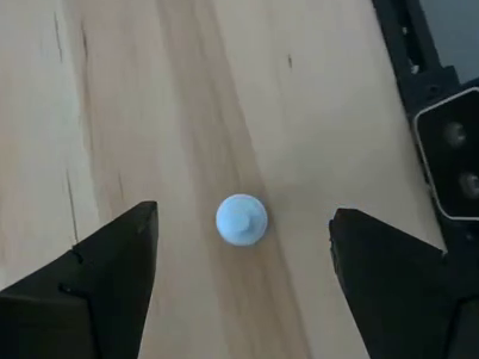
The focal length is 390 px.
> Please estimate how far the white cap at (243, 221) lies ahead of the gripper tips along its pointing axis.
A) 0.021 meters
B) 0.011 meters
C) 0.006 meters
A) 0.021 meters
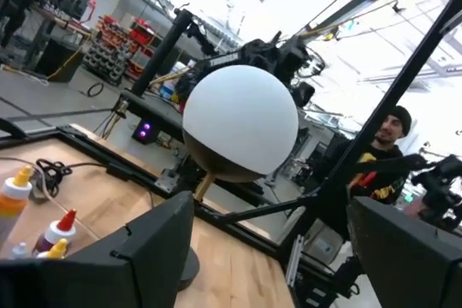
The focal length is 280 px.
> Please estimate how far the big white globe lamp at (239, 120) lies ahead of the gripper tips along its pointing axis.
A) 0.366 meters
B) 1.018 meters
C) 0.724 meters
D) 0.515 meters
A) 0.366 meters
